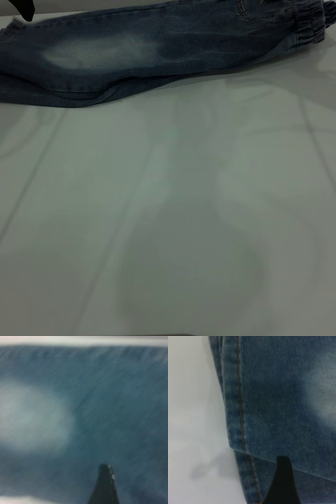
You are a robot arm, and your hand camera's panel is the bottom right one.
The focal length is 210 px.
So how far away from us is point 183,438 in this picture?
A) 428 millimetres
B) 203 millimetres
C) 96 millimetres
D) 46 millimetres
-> B
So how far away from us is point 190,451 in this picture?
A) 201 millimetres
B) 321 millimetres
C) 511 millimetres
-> A
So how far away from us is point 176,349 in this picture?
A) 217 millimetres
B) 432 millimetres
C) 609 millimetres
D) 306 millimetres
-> A
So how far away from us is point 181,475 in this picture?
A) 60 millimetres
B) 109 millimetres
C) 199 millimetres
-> C
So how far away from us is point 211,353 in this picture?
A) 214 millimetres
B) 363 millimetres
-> A
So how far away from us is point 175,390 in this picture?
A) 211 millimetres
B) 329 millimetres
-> A
